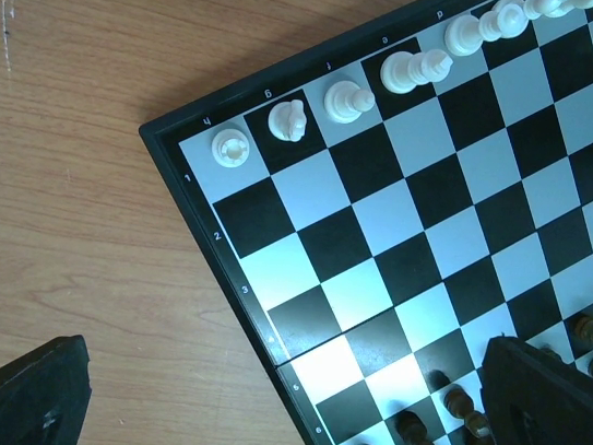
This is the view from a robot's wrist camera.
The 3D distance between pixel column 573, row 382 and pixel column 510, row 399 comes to 1.7 cm.
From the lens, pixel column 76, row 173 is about 20.4 cm away.
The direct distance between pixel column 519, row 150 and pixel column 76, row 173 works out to 23.2 cm.
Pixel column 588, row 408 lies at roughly 6.5 cm from the camera.
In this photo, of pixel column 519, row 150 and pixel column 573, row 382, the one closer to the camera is pixel column 573, row 382.
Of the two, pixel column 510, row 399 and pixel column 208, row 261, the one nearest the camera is pixel column 510, row 399.
